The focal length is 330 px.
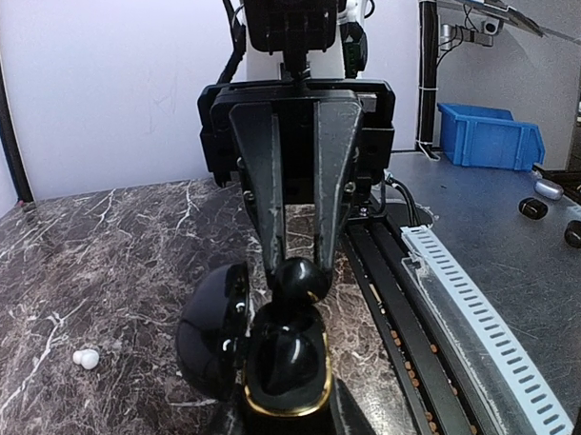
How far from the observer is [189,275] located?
1.187 ft

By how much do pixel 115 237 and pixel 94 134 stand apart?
1.131 ft

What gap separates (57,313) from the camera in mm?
296

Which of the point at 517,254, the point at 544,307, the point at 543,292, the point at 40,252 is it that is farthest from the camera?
the point at 40,252

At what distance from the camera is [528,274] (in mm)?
316

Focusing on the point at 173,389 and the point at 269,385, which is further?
the point at 173,389

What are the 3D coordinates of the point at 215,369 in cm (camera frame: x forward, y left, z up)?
(6.9, 1.7, -3.5)

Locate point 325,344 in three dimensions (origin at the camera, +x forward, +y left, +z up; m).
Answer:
(0.086, -0.010, -0.035)

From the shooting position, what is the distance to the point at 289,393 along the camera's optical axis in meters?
0.067

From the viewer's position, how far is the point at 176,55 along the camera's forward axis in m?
0.588

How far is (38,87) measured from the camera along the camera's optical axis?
1.846ft

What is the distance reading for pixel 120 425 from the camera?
7.52 inches

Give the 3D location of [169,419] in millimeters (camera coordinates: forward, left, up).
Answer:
(201, 90, -151)

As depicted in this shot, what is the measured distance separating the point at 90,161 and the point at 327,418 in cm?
78.7

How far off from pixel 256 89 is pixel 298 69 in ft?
0.078

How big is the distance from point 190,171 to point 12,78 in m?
0.529

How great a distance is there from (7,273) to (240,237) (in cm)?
37.3

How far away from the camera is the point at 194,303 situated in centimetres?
8.8

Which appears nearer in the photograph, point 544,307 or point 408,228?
point 544,307

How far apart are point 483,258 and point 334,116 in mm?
322

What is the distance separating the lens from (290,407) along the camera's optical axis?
0.211 ft

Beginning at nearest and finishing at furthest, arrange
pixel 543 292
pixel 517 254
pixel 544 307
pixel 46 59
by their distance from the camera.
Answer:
pixel 544 307, pixel 543 292, pixel 517 254, pixel 46 59
